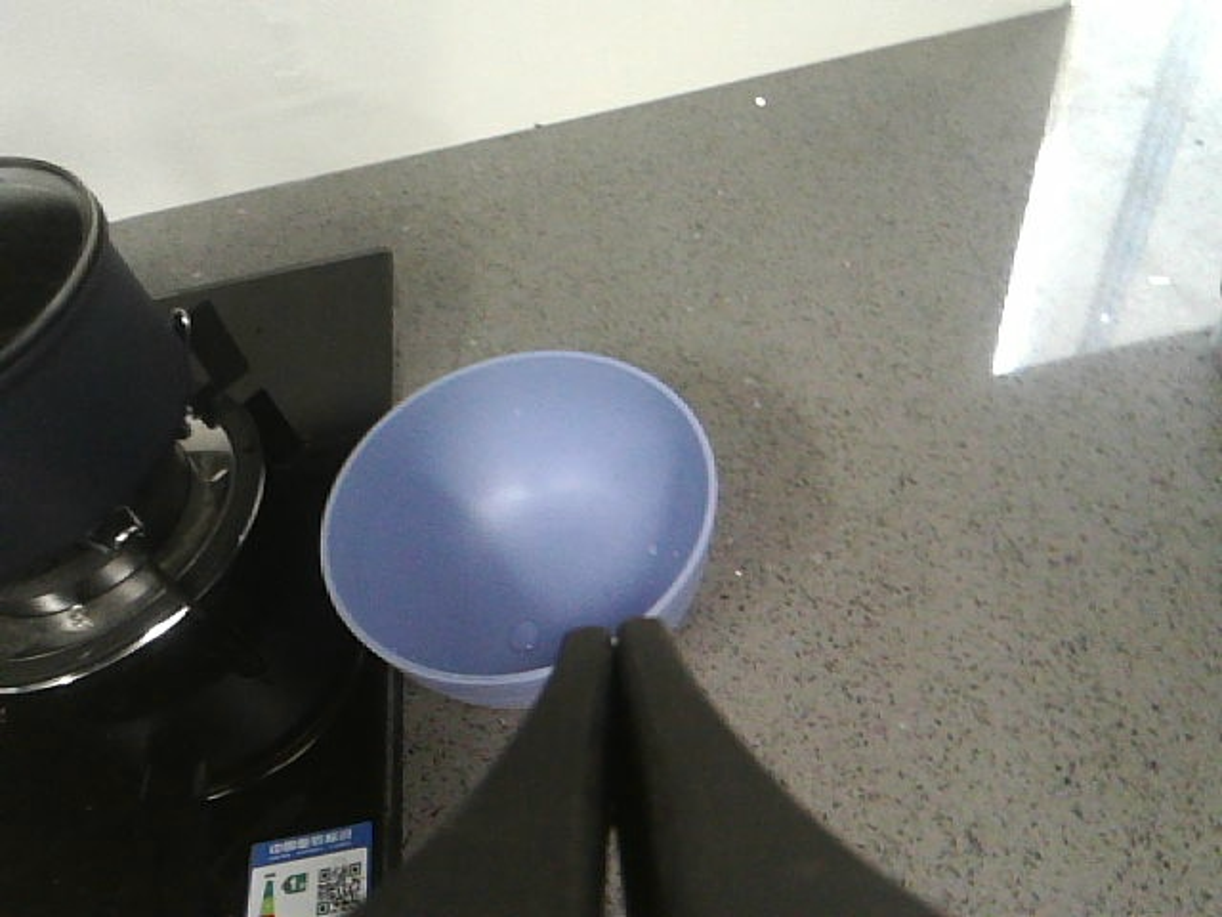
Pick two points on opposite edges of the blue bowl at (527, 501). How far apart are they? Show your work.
Actual size: about 14.7 cm
Opposite edges: (343, 616), (700, 426)
Size in pixels = sqrt((700 - 343)^2 + (616 - 426)^2) = 404 px
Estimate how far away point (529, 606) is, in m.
0.393
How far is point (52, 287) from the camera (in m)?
0.341
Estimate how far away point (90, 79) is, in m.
0.572
